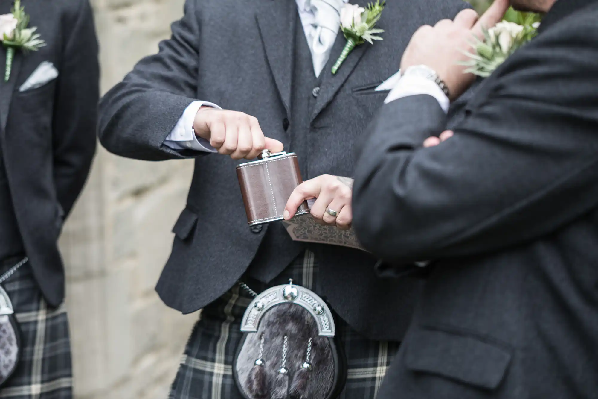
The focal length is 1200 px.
Check whether the width of the brown leather hip flask is under 0.067 m.
no

I'm wondering whether the folded white cuff at (187, 131) is less wide than 0.1 m.
yes

Tell me how far into the scene the folded white cuff at (187, 131) sits, measured from the camera. Use m.
Somewhere near 1.7 m.

Compare the white shirt cuff at (417, 89) with the sporran tassel at (258, 375): which one is closer to the camera?
That's the white shirt cuff.

Could you tell me whether the green stem wrap at (343, 54) would fit into a gap 0.02 m wide?
yes

How far does the sporran tassel at (258, 375) extend at its longest (m)?
Around 0.1 m long.

